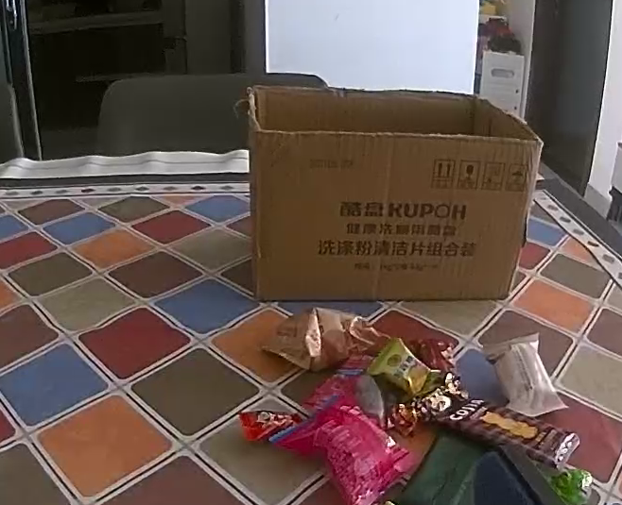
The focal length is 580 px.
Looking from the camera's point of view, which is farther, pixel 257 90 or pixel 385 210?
pixel 257 90

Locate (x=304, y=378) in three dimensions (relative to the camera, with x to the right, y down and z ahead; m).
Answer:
(-0.003, 0.088, 0.400)

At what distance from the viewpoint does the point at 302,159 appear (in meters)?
0.424

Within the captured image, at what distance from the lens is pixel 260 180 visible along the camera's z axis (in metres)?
0.430

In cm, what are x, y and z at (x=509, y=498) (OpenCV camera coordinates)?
(3.6, 4.3, 9.3)

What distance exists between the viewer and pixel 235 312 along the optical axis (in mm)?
470

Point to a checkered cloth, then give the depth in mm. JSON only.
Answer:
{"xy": [71, 398], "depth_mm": 363}

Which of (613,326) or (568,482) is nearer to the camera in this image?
(568,482)

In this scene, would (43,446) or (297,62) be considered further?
(297,62)

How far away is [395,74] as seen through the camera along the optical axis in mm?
1571

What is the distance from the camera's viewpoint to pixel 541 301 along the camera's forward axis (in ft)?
1.664

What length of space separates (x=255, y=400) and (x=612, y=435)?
0.823ft

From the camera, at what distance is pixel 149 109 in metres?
0.864

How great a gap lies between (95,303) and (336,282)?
20.7cm

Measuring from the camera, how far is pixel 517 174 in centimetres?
44.2

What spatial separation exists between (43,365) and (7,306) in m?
0.103

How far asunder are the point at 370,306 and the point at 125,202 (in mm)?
349

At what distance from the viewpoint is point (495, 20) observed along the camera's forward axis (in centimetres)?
363.5
